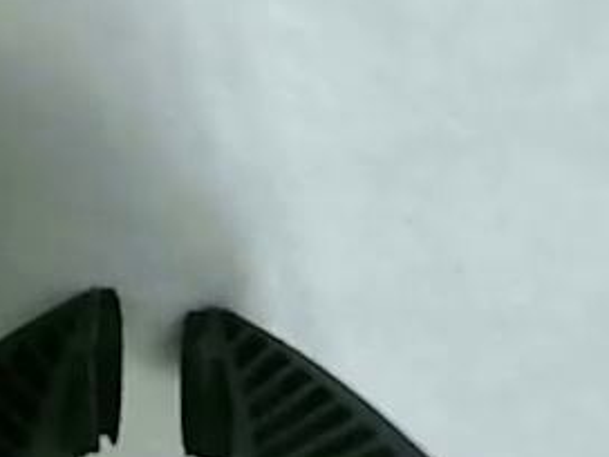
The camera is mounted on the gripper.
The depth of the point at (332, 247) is 11.4cm.
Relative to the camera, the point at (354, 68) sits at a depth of 10.3cm.
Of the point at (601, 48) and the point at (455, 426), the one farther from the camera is the point at (455, 426).
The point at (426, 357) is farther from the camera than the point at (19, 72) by 2.2cm.
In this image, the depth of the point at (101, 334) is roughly 11.2cm.
